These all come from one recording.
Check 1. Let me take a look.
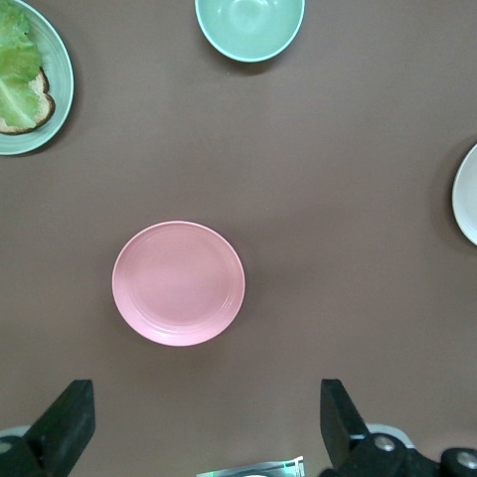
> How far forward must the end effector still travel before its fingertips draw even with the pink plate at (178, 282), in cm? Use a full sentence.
In the gripper's forward direction, the gap from the tips to the pink plate at (178, 282) measures 43.5 cm.
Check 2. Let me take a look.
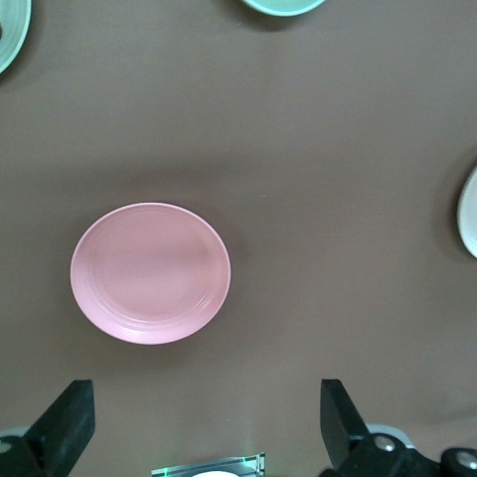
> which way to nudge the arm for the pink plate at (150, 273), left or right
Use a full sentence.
From the hand's current position, the pink plate at (150, 273) is to the left.
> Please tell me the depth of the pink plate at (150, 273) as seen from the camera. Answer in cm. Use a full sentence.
Looking through the camera, the pink plate at (150, 273) is about 51.0 cm away.
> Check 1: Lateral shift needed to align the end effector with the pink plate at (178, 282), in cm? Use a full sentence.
Lining my fingers up with the pink plate at (178, 282) takes a sideways move of 7.5 cm to the left.
